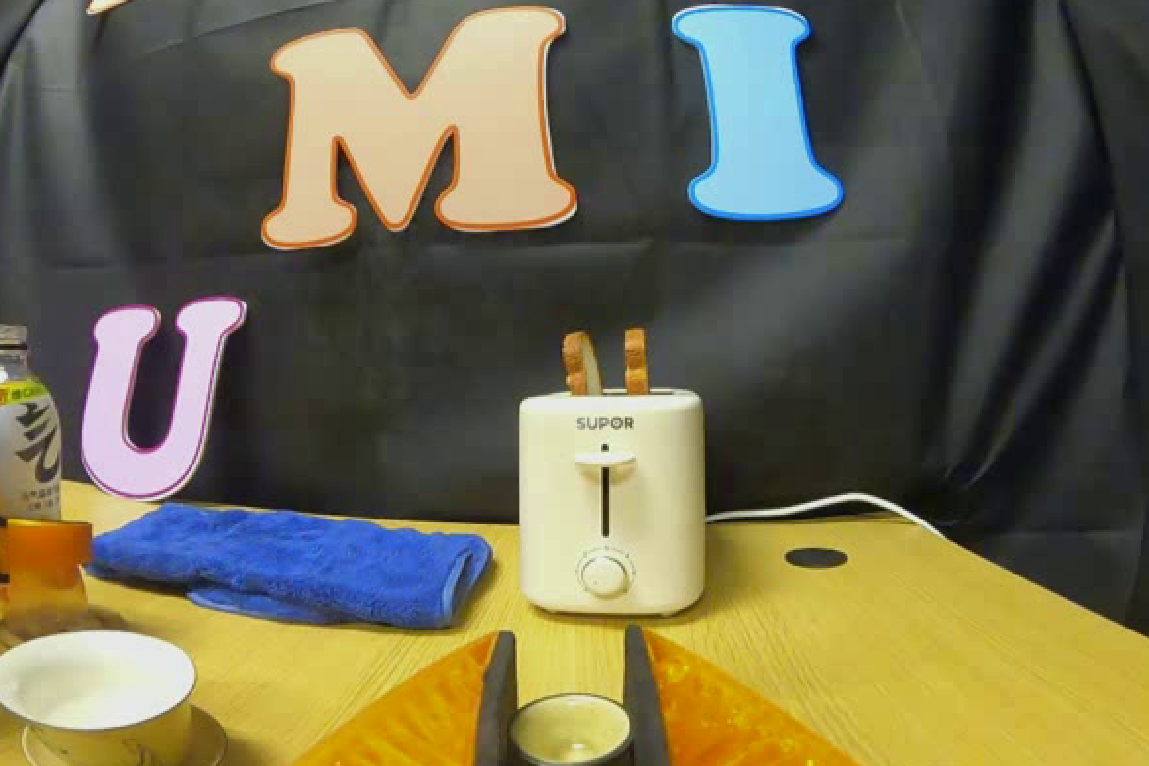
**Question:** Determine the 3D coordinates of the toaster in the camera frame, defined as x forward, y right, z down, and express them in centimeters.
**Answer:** (40.2, 1.8, 5.9)

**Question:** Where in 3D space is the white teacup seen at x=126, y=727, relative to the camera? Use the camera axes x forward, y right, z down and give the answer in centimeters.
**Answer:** (13.7, -15.3, 13.9)

